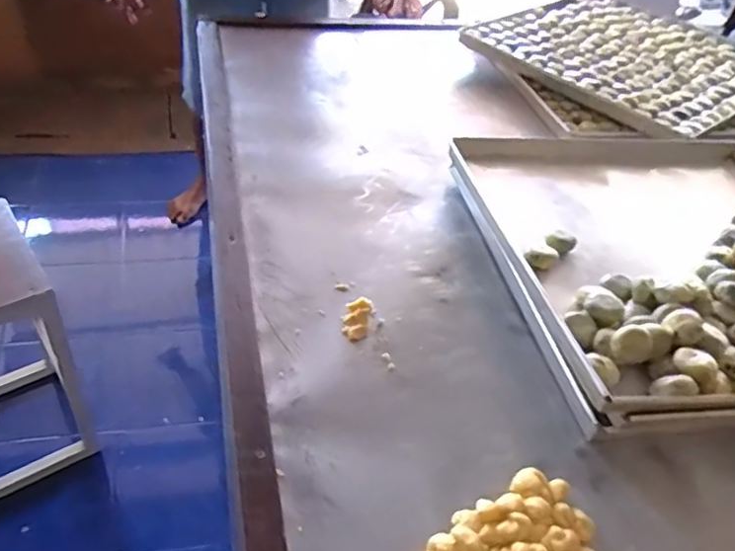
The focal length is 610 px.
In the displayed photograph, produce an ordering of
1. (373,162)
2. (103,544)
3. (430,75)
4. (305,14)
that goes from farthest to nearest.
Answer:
1. (305,14)
2. (430,75)
3. (103,544)
4. (373,162)

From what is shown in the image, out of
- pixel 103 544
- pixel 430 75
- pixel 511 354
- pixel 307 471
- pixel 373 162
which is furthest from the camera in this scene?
pixel 430 75

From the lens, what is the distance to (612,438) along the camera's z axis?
680mm

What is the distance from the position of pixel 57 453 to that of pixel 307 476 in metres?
0.956

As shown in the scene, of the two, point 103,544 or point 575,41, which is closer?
point 103,544

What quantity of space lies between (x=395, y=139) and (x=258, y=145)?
24.5 cm

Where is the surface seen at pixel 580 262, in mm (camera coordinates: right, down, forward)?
(271, -16, 831)

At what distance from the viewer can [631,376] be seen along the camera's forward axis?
0.671 metres

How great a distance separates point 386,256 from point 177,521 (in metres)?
0.781

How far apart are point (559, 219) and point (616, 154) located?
239 mm

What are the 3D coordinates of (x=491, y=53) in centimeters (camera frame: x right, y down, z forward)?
(25.0, -45.8, 133.5)

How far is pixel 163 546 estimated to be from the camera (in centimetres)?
118.1

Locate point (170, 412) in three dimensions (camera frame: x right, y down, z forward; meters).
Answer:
(-0.504, 0.349, 1.499)

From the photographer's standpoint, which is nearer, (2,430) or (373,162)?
(373,162)

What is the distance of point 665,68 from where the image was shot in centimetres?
134.6

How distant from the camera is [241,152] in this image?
0.992 meters

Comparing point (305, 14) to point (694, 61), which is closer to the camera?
point (694, 61)

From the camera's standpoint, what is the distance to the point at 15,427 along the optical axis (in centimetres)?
141.4

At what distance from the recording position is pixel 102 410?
4.644 feet

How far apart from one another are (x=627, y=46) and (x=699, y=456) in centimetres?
101.0

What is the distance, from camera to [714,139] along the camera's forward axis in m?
1.123

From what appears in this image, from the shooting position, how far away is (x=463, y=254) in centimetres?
87.7

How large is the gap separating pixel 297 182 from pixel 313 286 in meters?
0.244
